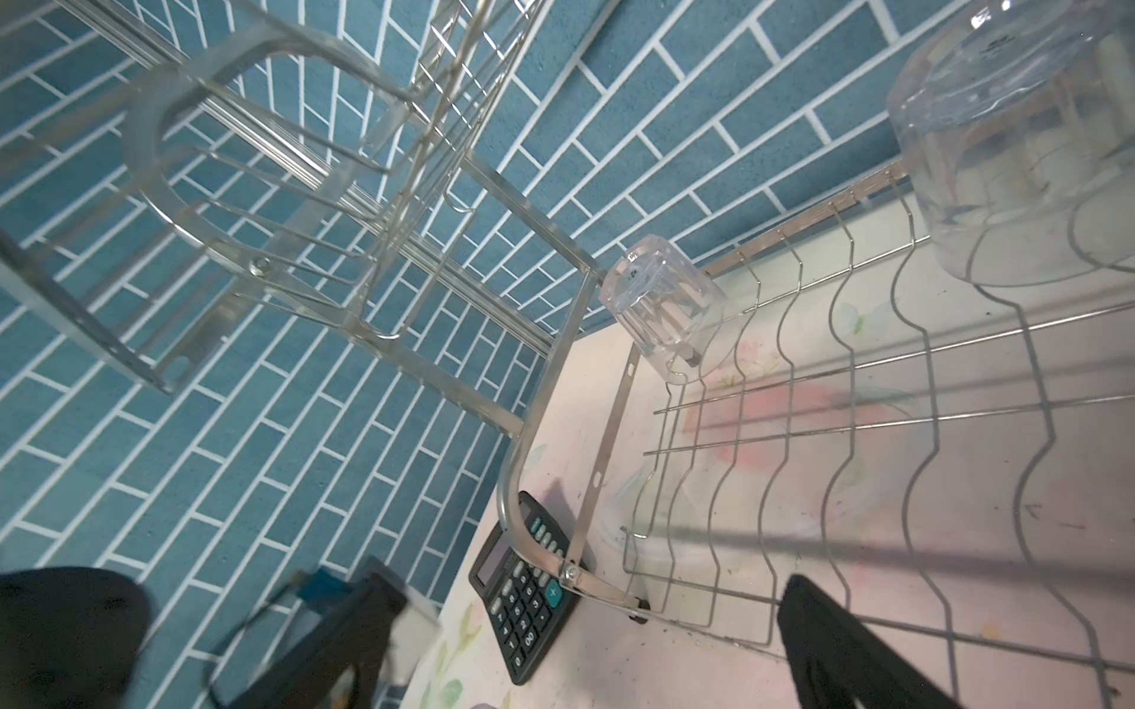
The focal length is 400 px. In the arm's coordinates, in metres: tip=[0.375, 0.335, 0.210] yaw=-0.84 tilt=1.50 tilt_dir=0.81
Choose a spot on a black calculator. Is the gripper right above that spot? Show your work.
Black calculator: at (529, 607)
Going straight down, the gripper lands: below the image
Gap right in the image ≈ -0.253 m
Gap up in the image ≈ 0.158 m
Image right, in the arm's axes = (cos(yaw), sin(yaw)) = (cos(-0.84), sin(-0.84)) = (0.667, -0.745)
Image up, in the arm's axes = (-sin(yaw), cos(yaw)) = (0.745, 0.667)
Move = gap right × image right + gap up × image up = -0.253 × (0.667, -0.745) + 0.158 × (0.745, 0.667) = (-0.051, 0.294) m
Target = tip + move = (0.375, 0.335) + (-0.051, 0.294) = (0.324, 0.629) m
Distance to move = √((-0.051)² + 0.294²) = 0.298 m
Lined up (within 0.02 m)? 0.298 ≥ 0.02, so no
